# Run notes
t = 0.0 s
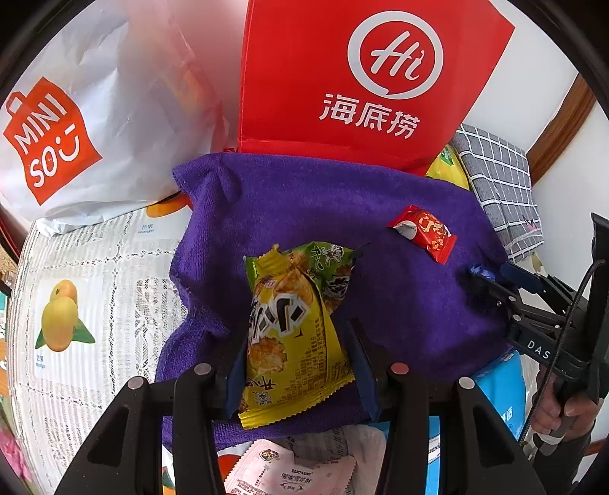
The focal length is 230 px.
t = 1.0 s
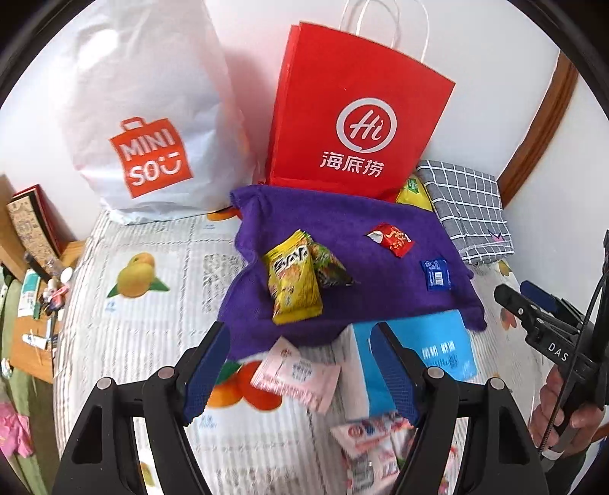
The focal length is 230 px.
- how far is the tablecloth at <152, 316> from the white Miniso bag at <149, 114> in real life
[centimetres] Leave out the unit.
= 21.3
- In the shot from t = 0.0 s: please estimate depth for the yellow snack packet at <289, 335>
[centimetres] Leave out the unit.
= 9.3
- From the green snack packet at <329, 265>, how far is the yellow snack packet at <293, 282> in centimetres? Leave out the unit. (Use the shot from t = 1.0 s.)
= 4.5
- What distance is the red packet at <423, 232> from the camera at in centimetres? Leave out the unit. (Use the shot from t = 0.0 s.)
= 20.5
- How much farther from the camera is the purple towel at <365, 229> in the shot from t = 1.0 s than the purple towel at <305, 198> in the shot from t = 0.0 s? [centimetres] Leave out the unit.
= 14.8
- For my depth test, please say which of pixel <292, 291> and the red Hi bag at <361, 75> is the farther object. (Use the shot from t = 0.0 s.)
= red Hi bag at <361, 75>
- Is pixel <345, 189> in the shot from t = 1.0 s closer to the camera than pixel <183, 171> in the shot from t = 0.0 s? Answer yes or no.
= no
